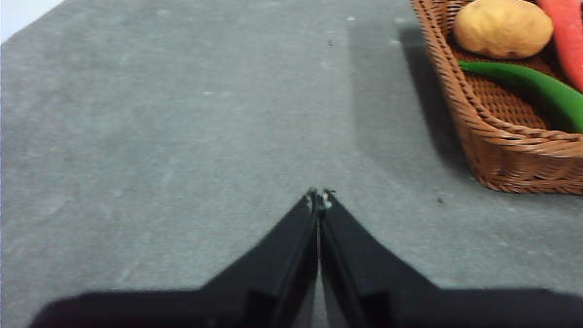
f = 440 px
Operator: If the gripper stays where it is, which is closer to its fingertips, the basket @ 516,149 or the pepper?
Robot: basket
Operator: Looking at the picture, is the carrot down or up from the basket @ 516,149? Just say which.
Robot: up
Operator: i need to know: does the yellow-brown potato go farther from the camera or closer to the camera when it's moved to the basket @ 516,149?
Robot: closer
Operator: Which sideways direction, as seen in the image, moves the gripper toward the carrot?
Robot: right
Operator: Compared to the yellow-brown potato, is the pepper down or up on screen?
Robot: down
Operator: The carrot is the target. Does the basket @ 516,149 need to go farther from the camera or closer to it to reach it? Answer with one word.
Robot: farther
